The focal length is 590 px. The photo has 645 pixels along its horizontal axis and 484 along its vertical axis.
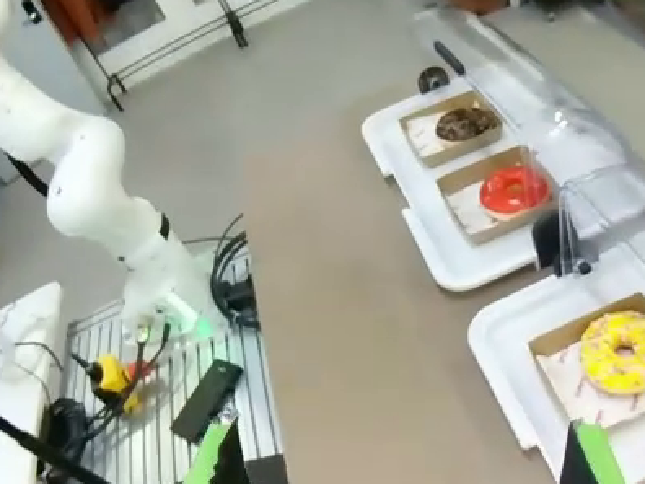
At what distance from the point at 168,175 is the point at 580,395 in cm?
264.6

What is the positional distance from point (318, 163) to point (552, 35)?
7.369 feet

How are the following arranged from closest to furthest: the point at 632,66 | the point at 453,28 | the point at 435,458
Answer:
the point at 435,458 < the point at 453,28 < the point at 632,66

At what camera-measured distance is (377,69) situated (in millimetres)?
2871

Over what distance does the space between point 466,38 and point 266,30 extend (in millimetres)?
3355

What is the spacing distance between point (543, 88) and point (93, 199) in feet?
2.146

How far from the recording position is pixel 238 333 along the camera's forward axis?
1027 millimetres

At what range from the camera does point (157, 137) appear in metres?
3.323

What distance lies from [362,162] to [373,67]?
2.050 meters

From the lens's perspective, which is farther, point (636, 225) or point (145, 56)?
point (145, 56)

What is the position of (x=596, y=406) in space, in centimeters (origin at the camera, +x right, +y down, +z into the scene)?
(27.5, 16.5, 53.4)

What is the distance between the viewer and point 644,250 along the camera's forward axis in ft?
2.043

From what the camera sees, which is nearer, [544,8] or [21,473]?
[21,473]

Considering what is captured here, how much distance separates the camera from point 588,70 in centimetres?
239.7

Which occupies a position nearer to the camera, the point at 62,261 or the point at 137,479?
the point at 137,479

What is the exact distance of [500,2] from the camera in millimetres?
2999

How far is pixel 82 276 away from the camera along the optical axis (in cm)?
253.1

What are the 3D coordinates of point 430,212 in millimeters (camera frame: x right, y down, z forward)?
(153, -42, 826)

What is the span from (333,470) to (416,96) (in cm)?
66.8

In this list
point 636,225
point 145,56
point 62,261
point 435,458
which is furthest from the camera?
point 145,56

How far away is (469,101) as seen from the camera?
962 mm

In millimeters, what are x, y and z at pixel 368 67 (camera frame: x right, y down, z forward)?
(226, -888, 2908)

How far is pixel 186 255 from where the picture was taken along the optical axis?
3.514 feet
